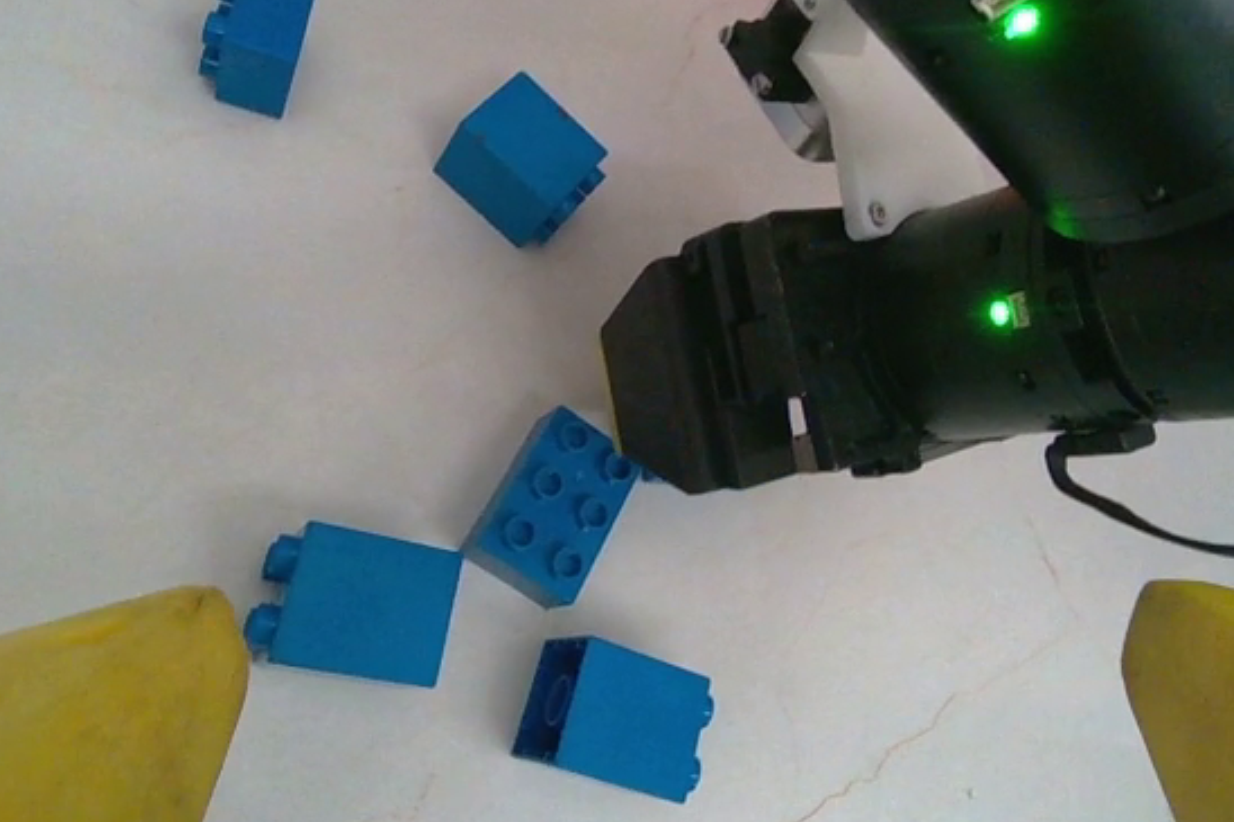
Suppose the photo is turned upside down. Does the blue brick at column 368, row 600 end up nearer the bottom than the blue lego at column 253, row 37? no
For the slowest grab of the blue lego at column 253, row 37, should the gripper parked at the left or right edge of the picture be used? right
